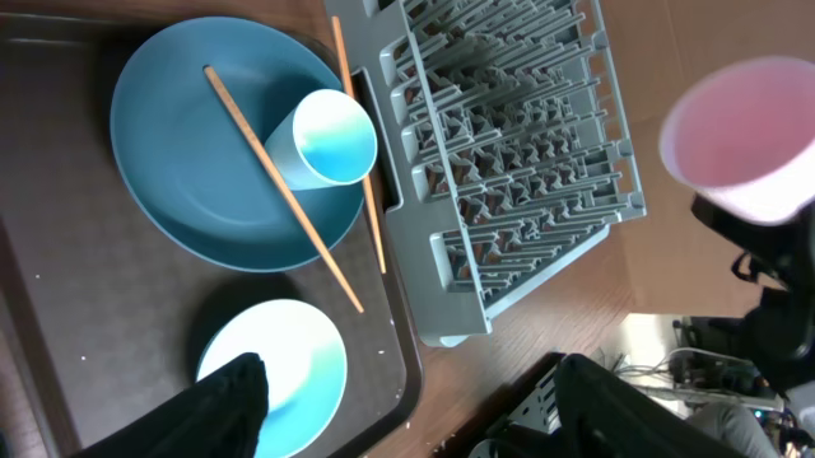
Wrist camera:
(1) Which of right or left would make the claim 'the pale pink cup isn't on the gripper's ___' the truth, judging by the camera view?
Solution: Left.
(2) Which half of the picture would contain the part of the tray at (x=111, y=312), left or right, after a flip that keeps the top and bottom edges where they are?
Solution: Right.
